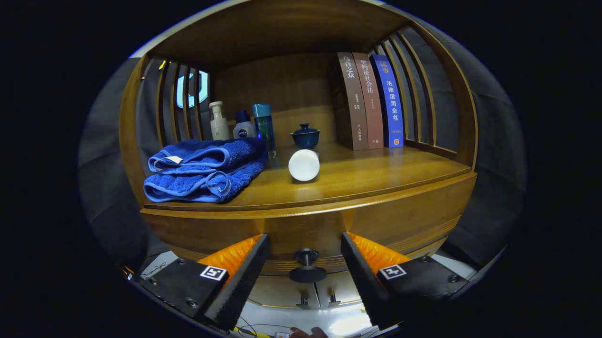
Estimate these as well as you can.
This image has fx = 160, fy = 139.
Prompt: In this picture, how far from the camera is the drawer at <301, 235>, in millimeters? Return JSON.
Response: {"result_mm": 128}

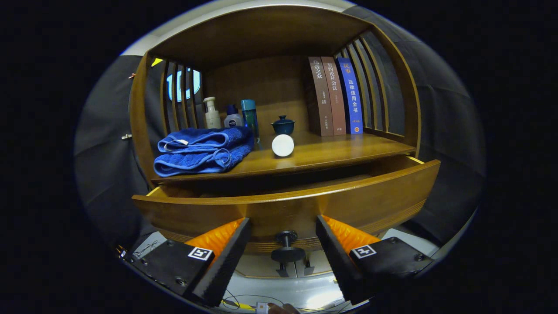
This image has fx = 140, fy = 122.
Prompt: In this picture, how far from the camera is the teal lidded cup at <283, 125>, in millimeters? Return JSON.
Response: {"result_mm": 395}

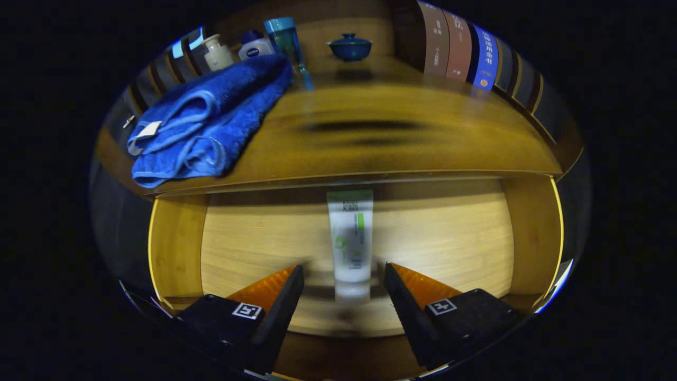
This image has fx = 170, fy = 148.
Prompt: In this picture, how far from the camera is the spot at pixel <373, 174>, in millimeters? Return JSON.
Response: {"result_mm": 88}

